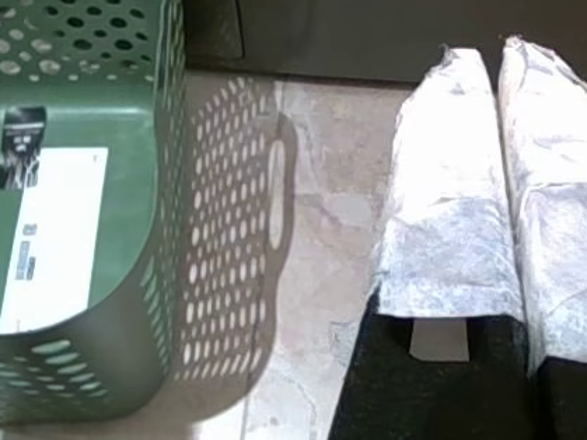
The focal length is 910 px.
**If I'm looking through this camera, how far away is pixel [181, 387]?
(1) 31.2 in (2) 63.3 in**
1

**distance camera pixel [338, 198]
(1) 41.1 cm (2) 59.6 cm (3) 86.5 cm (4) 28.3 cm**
3

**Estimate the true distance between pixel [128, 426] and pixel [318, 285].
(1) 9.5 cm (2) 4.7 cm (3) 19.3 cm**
3

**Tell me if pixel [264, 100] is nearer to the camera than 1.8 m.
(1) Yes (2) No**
1

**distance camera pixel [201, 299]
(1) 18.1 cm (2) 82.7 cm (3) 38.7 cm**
2

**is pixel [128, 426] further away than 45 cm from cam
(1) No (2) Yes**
2

